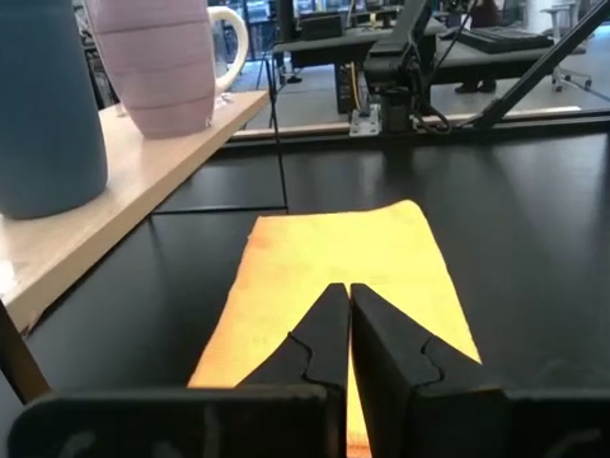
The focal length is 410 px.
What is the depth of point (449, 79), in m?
1.059
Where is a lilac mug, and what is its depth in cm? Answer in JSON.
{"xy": [150, 32], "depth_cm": 27.2}
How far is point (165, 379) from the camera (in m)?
0.292
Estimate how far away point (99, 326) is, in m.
0.353
